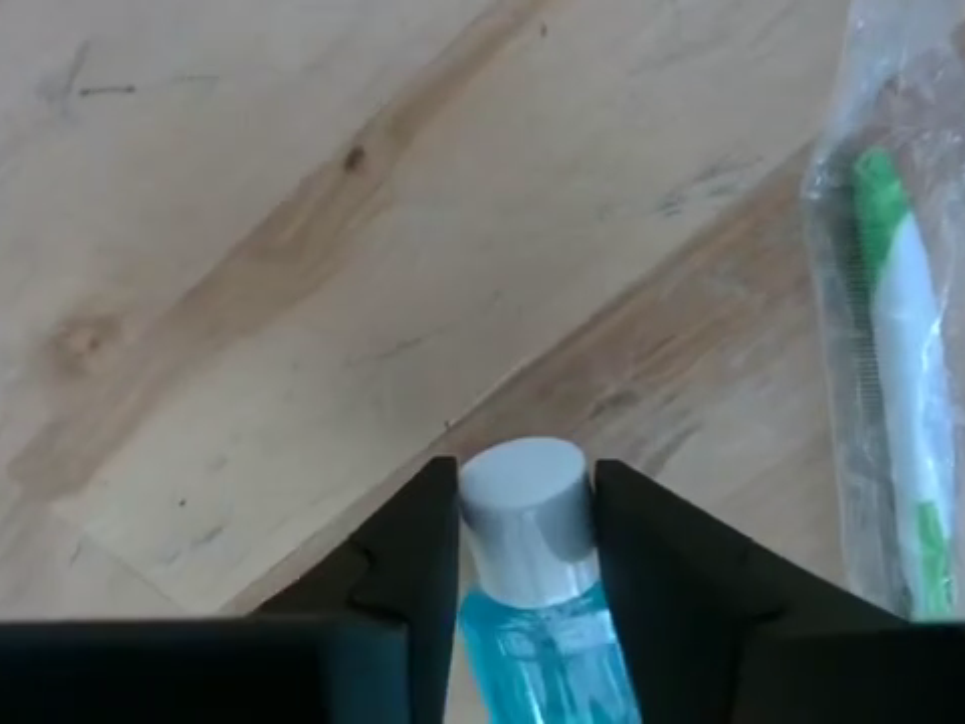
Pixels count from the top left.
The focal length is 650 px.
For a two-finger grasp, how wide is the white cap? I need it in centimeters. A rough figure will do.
Approximately 2 centimeters.
